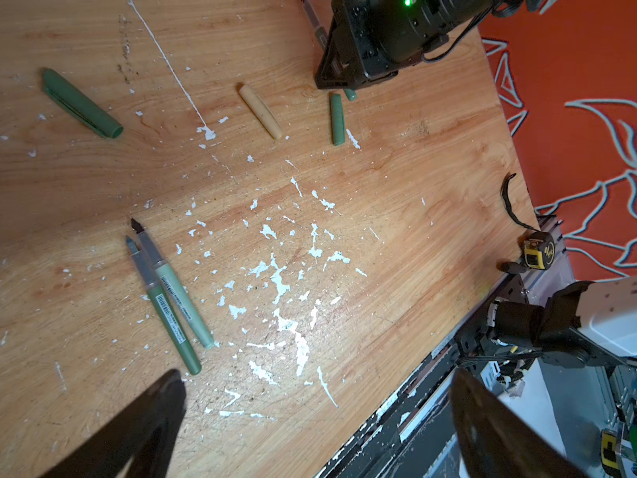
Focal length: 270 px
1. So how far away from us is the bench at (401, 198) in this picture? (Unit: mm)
377 mm
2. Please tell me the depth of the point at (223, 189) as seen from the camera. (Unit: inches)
10.2 in
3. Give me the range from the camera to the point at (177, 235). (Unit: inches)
9.3 in
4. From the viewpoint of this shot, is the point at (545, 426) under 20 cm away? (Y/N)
N
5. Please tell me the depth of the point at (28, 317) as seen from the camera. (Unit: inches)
7.4 in
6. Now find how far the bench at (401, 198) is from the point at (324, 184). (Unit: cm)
12.5 cm
